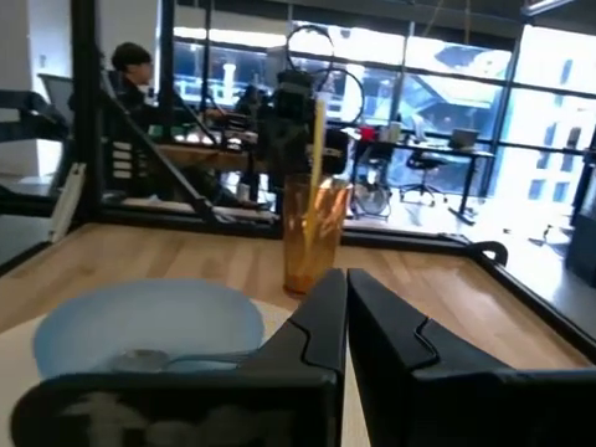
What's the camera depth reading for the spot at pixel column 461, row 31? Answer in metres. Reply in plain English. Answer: Depth: 4.33 meters.
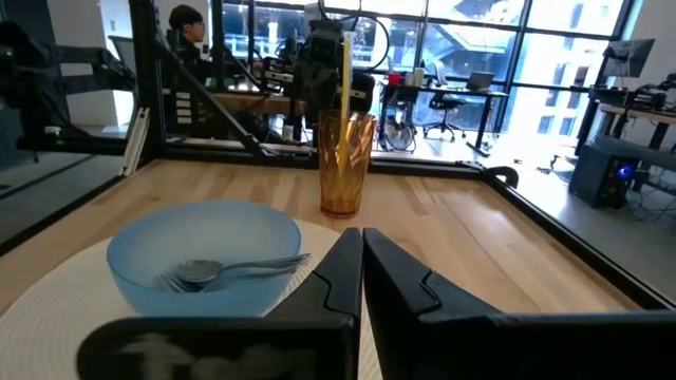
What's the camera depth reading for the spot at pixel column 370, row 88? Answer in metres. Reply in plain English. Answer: Depth: 0.57 meters.
